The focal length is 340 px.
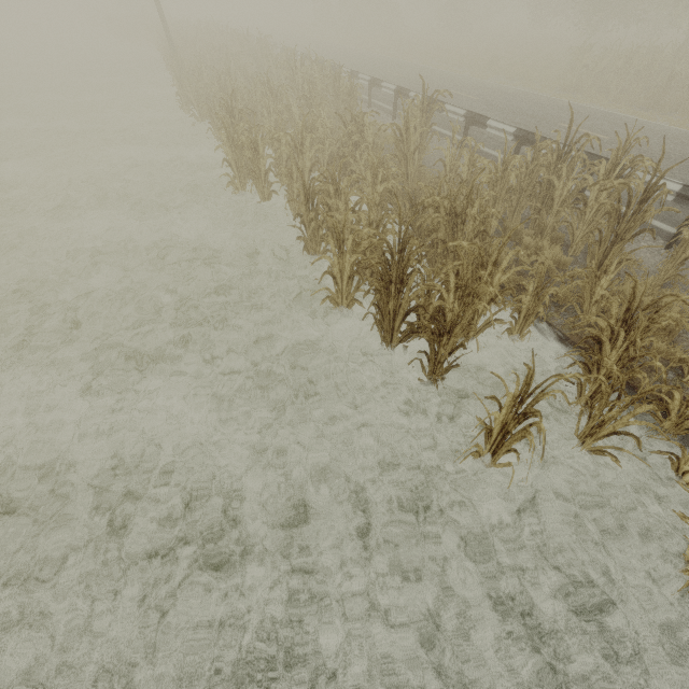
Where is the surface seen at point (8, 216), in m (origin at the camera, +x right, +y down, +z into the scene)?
(-8.54, -3.24, 8.74)

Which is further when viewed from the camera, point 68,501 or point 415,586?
point 68,501

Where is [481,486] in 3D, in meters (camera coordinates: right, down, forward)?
(1.55, 1.60, 3.89)

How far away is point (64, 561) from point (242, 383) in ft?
8.49

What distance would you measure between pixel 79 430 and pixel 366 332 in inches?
165

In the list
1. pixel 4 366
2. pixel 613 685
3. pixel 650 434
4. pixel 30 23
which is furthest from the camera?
pixel 30 23

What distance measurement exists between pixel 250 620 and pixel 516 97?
18.7m

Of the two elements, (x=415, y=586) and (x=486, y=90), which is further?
(x=486, y=90)

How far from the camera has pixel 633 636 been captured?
2.98m

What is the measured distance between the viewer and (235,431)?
4.44 meters

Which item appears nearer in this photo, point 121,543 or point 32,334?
point 121,543

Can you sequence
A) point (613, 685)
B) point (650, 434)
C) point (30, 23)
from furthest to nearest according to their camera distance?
point (30, 23)
point (650, 434)
point (613, 685)

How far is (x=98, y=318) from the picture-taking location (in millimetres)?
6004

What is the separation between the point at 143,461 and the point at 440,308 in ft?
13.7

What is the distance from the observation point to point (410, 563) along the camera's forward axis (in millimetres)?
3391

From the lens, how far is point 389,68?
63.8 feet

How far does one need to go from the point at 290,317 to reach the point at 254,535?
3400 millimetres

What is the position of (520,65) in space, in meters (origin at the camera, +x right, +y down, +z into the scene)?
(9.64, -15.29, 18.86)

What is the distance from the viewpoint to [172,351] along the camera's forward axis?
214 inches

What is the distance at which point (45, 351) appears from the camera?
5.48 metres

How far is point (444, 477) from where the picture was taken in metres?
3.97
